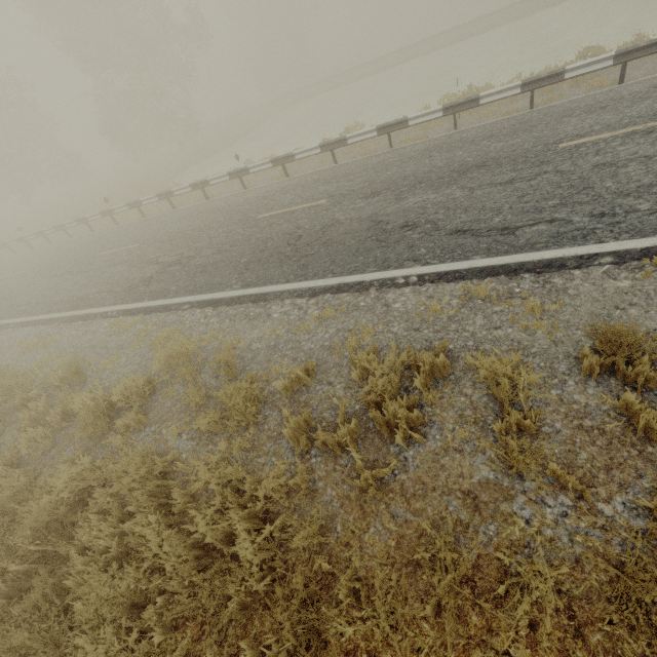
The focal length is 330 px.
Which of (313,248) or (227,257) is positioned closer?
(313,248)

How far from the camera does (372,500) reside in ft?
10.3

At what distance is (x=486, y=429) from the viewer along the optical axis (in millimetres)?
3250

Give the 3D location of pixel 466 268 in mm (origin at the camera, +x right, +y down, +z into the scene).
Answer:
(2087, -908, 4965)

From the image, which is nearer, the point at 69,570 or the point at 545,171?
the point at 69,570

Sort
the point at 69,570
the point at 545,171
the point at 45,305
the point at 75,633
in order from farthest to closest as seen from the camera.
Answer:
the point at 45,305
the point at 545,171
the point at 69,570
the point at 75,633

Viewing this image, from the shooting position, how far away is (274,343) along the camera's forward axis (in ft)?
17.7

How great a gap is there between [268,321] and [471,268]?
11.4 feet

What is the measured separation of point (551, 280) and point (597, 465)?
2521mm

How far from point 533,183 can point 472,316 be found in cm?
339

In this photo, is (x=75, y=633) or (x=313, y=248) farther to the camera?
(x=313, y=248)

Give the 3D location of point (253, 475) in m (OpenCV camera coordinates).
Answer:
(-0.85, 1.66, 3.69)

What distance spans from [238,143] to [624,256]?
101ft

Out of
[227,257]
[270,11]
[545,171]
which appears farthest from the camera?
[270,11]

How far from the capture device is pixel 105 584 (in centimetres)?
308

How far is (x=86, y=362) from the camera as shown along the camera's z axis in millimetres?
7031

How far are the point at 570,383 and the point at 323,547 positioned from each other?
2907 millimetres

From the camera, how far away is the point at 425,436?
340 cm

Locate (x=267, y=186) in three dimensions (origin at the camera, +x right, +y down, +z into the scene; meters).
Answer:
(-2.29, -5.34, 12.34)

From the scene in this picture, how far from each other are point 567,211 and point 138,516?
7.06m

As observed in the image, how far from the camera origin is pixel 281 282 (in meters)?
6.47

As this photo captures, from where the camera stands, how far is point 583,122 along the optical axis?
7.12 metres

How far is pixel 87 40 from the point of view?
79.3 feet
